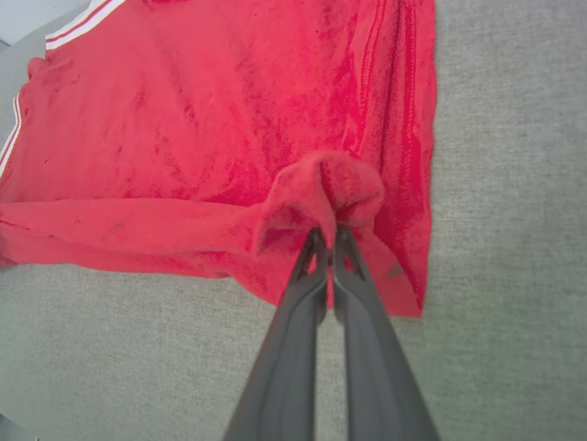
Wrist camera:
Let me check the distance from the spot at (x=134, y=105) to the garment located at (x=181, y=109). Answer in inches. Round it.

Close to 2 inches.

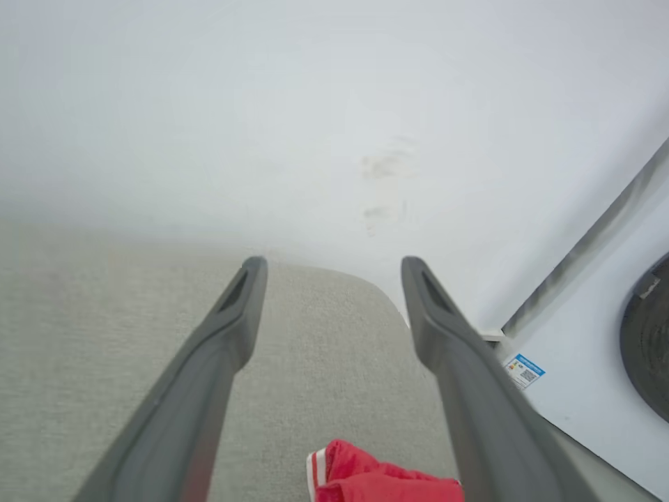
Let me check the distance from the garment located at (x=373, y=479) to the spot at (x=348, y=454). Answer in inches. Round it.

Close to 1 inch.

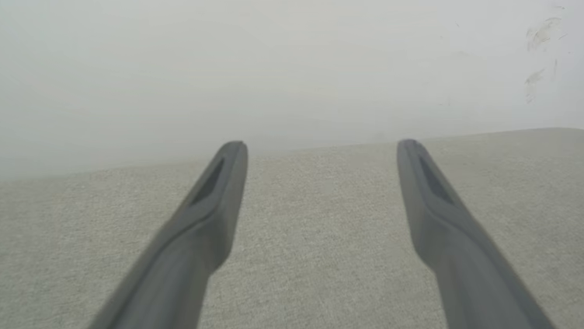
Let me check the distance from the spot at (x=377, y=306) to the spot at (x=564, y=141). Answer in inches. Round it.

Close to 17 inches.

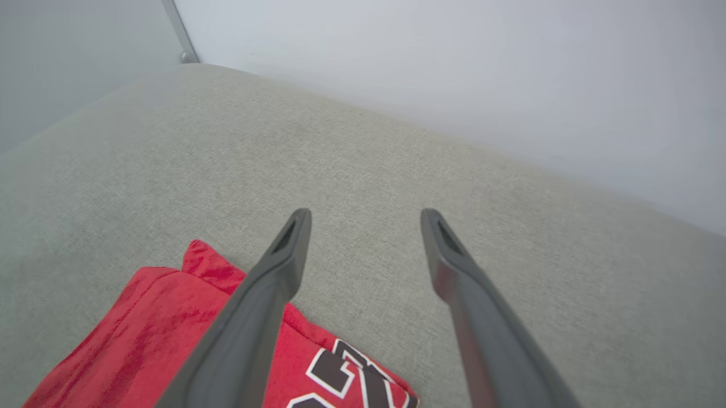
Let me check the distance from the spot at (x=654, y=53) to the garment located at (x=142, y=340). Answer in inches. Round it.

Close to 25 inches.

